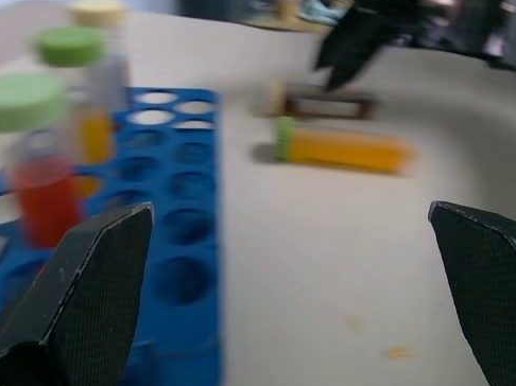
how wide would u say the yellow tube at <301, 144> is
Tell me briefly.

Somewhere near 1.2 inches.

Who's closer to the camera, the yellow tube at <301, 144> or the green cap at <13, 102>? Tell me briefly.

the green cap

How long is the yellow tube at <301, 144> in actual size? Answer in a sentence.

That's around 4.2 inches.

distance from the green cap at <13, 102> to the yellow tube at <301, 144>? Tell me briefly.

Just about 8.6 inches.

